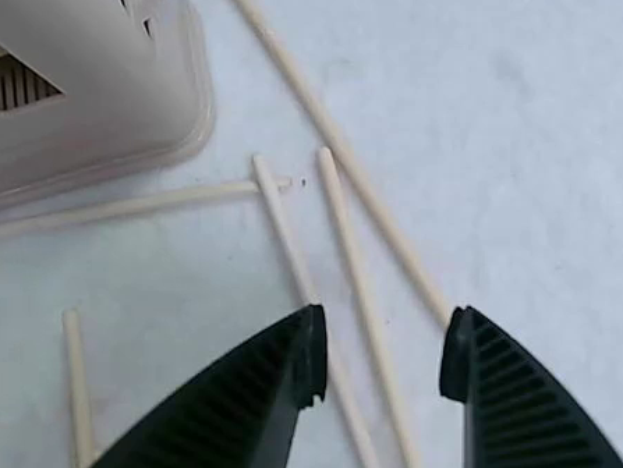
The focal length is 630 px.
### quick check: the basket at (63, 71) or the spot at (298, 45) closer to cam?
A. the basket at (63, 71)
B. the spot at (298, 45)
A

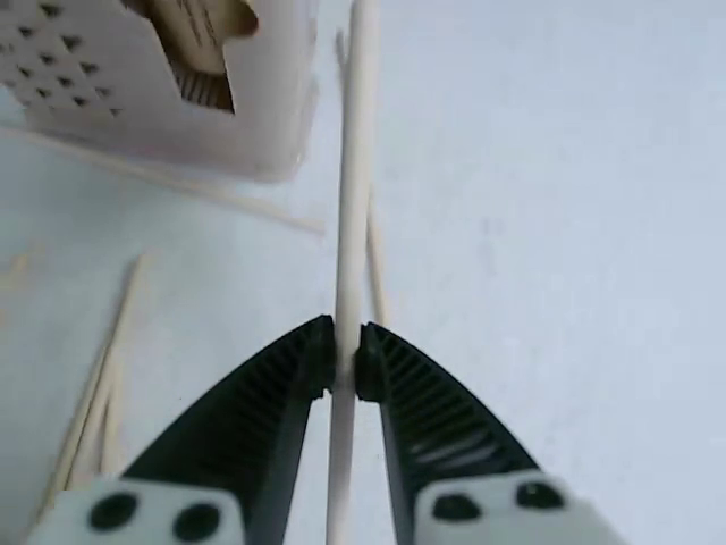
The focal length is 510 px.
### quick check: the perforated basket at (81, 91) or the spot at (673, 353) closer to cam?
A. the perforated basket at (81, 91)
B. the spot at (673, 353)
A

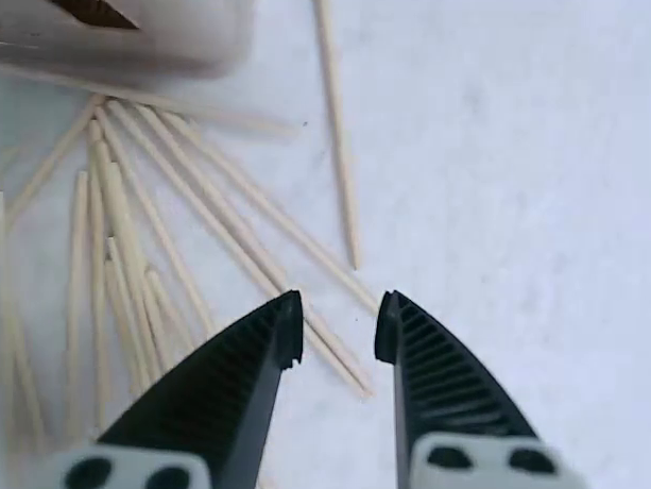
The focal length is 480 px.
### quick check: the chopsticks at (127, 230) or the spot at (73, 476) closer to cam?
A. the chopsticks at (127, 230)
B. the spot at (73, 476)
B

